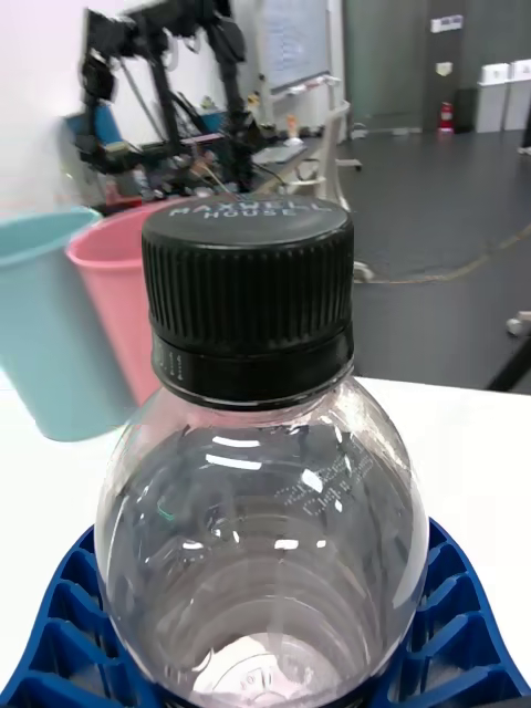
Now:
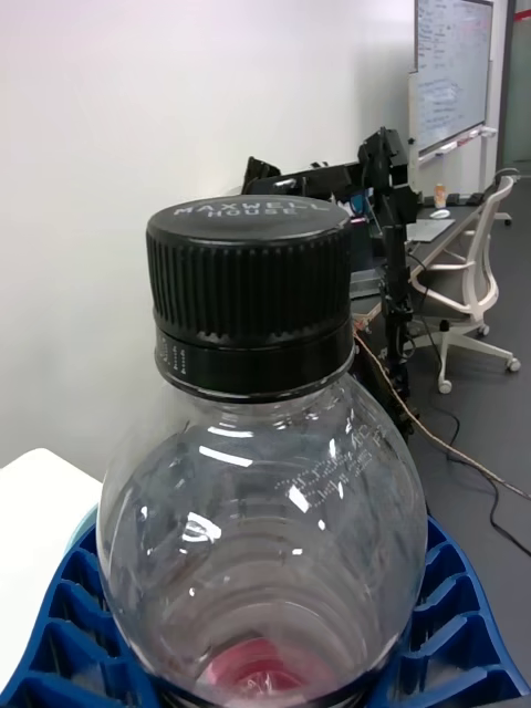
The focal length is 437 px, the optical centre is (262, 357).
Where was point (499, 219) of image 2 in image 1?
[350, 165]
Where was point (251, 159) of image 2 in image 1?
[91, 16]
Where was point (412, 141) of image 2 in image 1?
[262, 77]
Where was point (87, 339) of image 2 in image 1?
out of view
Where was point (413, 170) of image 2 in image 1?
[266, 107]
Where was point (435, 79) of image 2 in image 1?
[278, 19]
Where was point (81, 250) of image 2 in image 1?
out of view
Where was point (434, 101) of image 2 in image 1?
[280, 42]
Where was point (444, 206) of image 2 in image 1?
[296, 135]
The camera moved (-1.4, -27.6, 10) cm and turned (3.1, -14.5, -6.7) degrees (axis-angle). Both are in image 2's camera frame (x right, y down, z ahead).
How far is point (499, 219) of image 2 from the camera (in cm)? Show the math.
In image 1: (350, 165)
Lens distortion: small
With the camera's turn undone = (350, 165) rotated by (-3.1, 14.5, 6.7) degrees = (493, 195)
Parallax in y = 195 - 219 = -24 px
Pixels from centre = 195 - 357 = -162 px
Depth = (focal length · move down - pixels from centre · move ahead) / parallax = (437 · (-27.6) - (-162) · 10) / (-24) = (-12061.2 - (-1620)) / (-24) = -10441.2 / (-24) = 435.1 cm
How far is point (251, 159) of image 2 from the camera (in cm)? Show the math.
In image 1: (91, 16)
Lens distortion: too large to triangulate
Depth by eye ≈ 86.1 cm
